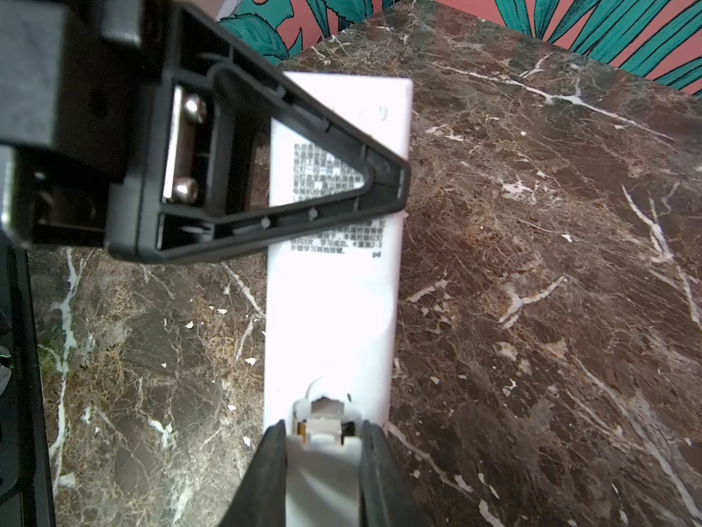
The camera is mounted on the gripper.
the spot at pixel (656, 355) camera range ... 233 mm.
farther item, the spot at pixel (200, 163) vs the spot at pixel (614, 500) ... The spot at pixel (614, 500).
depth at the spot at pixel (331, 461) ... 84 mm.
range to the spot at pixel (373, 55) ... 471 mm.
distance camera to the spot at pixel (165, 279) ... 278 mm.
